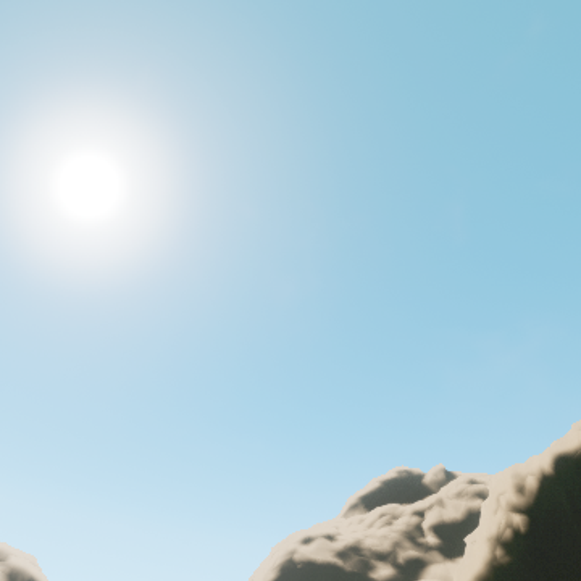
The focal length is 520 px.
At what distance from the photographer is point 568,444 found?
33475 mm

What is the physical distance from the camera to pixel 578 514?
31852 mm

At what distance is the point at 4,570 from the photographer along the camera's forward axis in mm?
68624

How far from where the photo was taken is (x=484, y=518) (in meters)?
35.6

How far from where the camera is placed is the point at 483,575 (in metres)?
32.2

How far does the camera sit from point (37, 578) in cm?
7111

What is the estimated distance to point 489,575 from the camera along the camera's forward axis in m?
32.1

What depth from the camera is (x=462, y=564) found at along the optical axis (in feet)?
112
